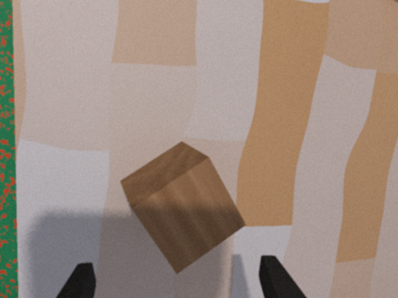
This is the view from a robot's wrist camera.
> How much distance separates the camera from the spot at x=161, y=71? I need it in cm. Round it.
Depth: 14 centimetres.
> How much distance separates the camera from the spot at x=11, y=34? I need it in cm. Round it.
Depth: 11 centimetres.
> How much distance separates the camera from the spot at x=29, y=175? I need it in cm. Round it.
Depth: 12 centimetres.
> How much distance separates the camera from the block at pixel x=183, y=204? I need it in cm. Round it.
Depth: 12 centimetres.
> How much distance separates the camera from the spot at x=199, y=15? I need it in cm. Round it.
Depth: 14 centimetres.
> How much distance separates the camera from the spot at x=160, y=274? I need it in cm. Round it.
Depth: 15 centimetres.
